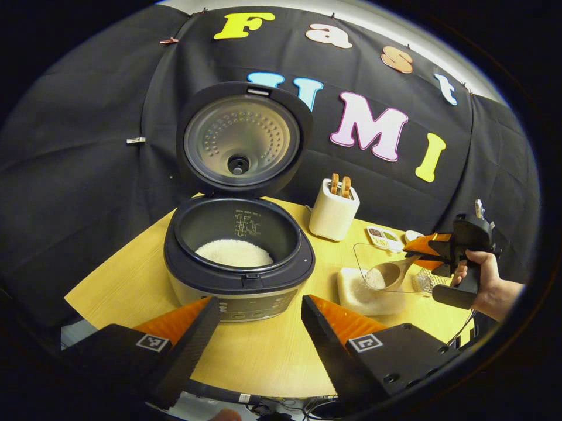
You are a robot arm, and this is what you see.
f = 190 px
- point (366, 290) camera range: 35 centimeters
- point (129, 177) depth value: 67 centimeters
- line length point (228, 324) to point (115, 188): 81 centimeters
- distance camera to point (351, 233): 68 centimeters
- point (115, 188) compared to point (345, 337), nearer: Point (345, 337)
- point (228, 324) range from camera: 26 centimeters
- distance from camera to point (111, 164): 53 centimeters
- distance from point (111, 164) to point (351, 233): 106 centimeters
